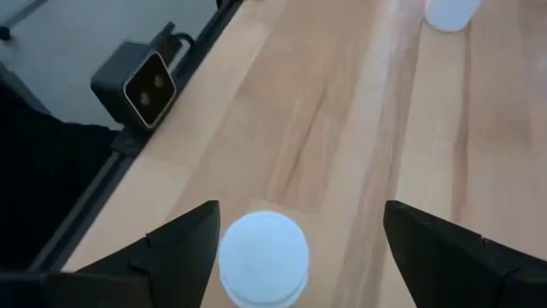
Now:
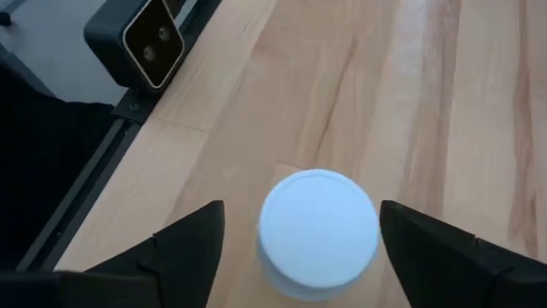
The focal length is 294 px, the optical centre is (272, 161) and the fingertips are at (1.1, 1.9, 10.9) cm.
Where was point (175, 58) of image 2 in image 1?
[167, 101]
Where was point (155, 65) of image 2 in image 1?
[149, 108]
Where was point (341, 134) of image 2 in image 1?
[307, 172]
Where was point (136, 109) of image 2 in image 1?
[131, 144]
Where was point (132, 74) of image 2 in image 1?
[129, 116]
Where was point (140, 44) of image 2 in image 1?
[137, 91]
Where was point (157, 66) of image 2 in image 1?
[151, 109]
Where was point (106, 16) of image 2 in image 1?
[111, 70]
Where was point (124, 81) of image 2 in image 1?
[121, 120]
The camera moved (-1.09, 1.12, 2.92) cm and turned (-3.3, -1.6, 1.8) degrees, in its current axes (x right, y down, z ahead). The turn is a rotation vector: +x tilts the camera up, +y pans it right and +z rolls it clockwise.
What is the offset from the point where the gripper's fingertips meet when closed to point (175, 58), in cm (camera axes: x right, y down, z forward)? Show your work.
Match in image 1: (167, 101)
Lens distortion: small
With the camera's turn undone = (167, 101) rotated by (3.3, 1.6, -1.8) degrees = (173, 87)
Parallax in y = 87 − 58 = 29 px
Pixels from centre = 87 − 161 = -74 px
Depth = (focal length × move down − pixels from centre × move ahead) ÷ parallax = (294 × 1.12 − (-74) × 2.92) ÷ 29 = (329.28 − (-216.08)) ÷ 29 = 545.36 ÷ 29 = 18.8 cm
Right of the camera = (x − centre x) × depth ÷ focal length = (175 − 272) × 18.8 ÷ 294 = -6.2 cm
Down from the camera = (y − centre y) × depth ÷ focal length = (58 − 161) × 18.8 ÷ 294 = -6.6 cm
Offset = (right, down, depth) − fingertips = (-6.2, -6.6, 18.8) − (1.1, 1.9, 10.9) = (-7.3, -8.5, 7.9) cm
Between the fingers? no
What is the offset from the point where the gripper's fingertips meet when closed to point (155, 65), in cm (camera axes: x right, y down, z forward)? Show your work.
Match in image 1: (149, 108)
Lens distortion: small
With the camera's turn undone = (149, 108) rotated by (3.3, 1.6, -1.8) degrees = (155, 95)
Parallax in y = 95 − 65 = 30 px
Pixels from centre = 95 − 161 = -66 px
Depth = (focal length × move down − pixels from centre × move ahead) ÷ parallax = (294 × 1.12 − (-66) × 2.92) ÷ 30 = (329.28 − (-192.72)) ÷ 30 = 522 ÷ 30 = 17.4 cm
Right of the camera = (x − centre x) × depth ÷ focal length = (155 − 272) × 17.4 ÷ 294 = -6.9 cm
Down from the camera = (y − centre y) × depth ÷ focal length = (65 − 161) × 17.4 ÷ 294 = -5.7 cm
Offset = (right, down, depth) − fingertips = (-6.9, -5.7, 17.4) − (1.1, 1.9, 10.9) = (-8.0, -7.6, 6.5) cm
Between the fingers? no
